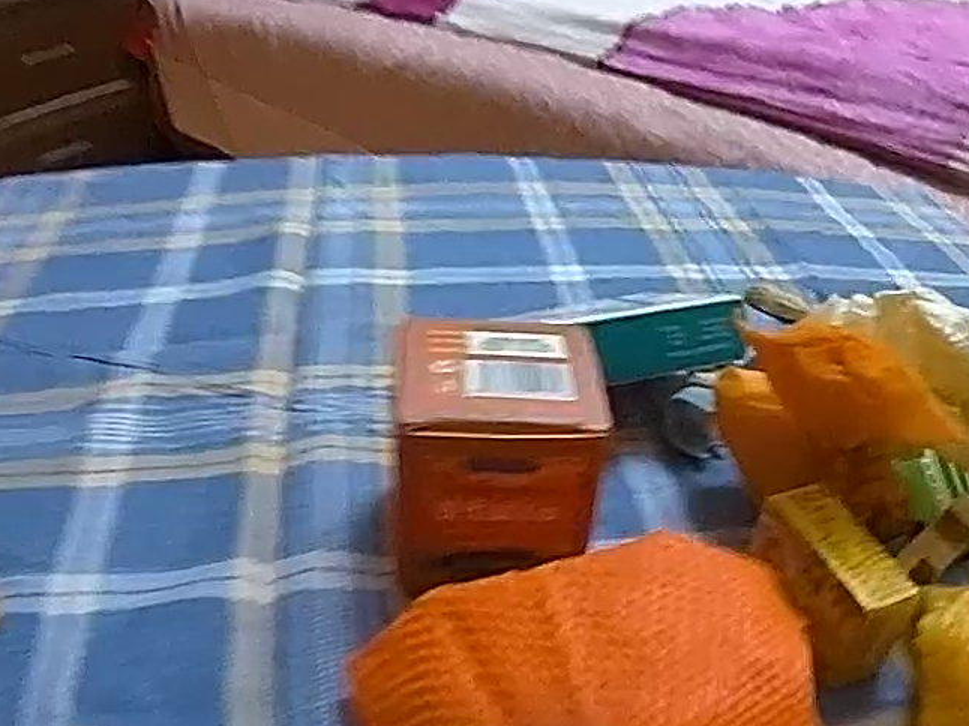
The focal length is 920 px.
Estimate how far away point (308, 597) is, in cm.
21.0
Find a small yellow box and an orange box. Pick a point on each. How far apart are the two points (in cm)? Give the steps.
Small yellow box: at (854, 597), depth ≈ 18.5 cm
Orange box: at (495, 407), depth ≈ 18.9 cm
Difference across the image ≈ 8.5 cm
Depth difference = 18.9 - 18.5 = 0.4 cm
Total distance = √(difference across the image² + depth difference²) = √(8.5² + 0.4²) = 8.5 cm
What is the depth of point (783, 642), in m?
0.158
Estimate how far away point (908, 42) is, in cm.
112.9
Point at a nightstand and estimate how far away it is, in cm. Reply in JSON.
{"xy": [29, 81], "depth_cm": 136.2}
